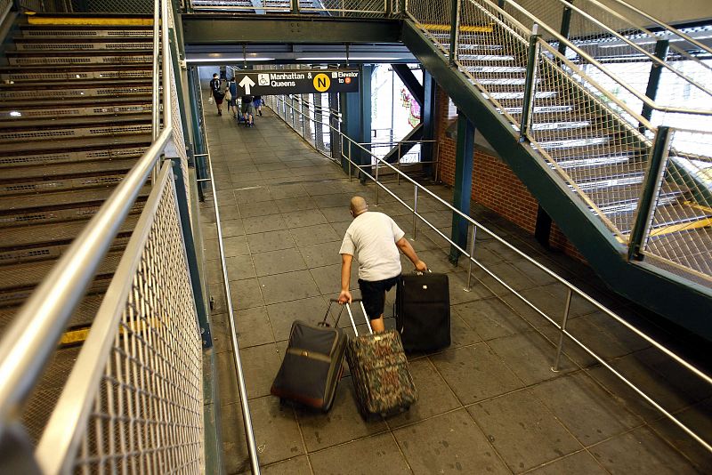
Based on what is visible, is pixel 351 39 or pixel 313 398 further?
pixel 351 39

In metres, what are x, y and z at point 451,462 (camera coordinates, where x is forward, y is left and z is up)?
(3.36, -0.72, -1.69)

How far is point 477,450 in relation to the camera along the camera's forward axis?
3451 millimetres

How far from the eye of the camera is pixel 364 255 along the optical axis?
4.07 metres

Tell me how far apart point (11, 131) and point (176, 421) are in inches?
170

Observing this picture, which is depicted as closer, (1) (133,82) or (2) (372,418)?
(2) (372,418)

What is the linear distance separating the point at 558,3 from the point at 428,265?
4477mm

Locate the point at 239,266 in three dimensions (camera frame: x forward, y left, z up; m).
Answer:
(6.34, 1.65, -0.41)

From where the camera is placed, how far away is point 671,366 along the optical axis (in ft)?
14.5

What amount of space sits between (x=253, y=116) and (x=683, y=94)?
17544 mm

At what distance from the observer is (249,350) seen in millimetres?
4551

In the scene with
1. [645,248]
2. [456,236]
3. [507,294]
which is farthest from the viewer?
[456,236]

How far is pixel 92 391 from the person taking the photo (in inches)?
24.7

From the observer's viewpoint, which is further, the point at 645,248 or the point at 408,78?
the point at 408,78

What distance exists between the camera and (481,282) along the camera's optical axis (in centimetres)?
600

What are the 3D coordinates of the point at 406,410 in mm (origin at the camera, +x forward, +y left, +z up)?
(3725, -421, -1448)

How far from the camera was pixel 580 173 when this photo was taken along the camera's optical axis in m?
4.60

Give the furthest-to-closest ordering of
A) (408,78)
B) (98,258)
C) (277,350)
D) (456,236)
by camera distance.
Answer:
(408,78) > (456,236) > (277,350) > (98,258)

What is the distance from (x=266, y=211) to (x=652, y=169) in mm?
6622

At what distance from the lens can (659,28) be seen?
5.34 meters

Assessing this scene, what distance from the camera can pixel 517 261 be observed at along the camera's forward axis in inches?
263

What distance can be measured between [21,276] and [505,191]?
306 inches

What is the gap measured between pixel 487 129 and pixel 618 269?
93.8 inches
